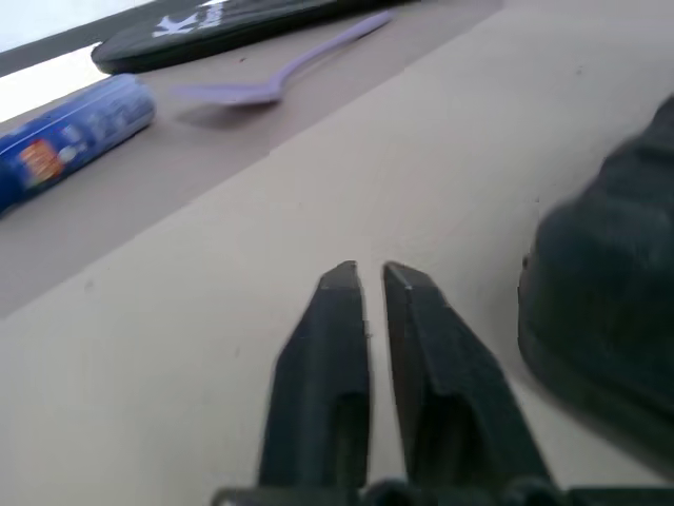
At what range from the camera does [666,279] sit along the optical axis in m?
0.105

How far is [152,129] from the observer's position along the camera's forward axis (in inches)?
14.62

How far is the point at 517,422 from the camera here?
0.062 metres

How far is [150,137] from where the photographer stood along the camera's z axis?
14.10 inches

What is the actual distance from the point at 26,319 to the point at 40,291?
0.020m

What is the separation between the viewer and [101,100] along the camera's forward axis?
1.122 feet

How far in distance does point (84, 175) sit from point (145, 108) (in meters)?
0.084

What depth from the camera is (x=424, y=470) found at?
6.8 cm

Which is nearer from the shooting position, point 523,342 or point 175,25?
point 523,342

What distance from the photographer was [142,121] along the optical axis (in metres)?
0.366

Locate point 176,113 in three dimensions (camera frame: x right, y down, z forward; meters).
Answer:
(-0.150, -0.134, 0.388)

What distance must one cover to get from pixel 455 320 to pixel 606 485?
0.271 feet

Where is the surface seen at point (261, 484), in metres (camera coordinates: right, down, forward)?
(-0.011, 0.033, 0.059)

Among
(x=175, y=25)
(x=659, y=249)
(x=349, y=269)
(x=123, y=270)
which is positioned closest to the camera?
(x=349, y=269)

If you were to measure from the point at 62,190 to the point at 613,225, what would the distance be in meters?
0.353

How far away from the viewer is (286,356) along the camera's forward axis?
0.069m

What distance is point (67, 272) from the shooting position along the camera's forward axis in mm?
228

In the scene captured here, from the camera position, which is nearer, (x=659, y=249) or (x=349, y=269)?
(x=349, y=269)

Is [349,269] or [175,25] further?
[175,25]

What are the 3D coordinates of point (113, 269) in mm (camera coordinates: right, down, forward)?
(-120, 7, 223)

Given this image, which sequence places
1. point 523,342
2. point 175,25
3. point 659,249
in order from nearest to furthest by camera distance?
point 659,249 < point 523,342 < point 175,25

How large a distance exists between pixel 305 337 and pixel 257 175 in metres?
0.203
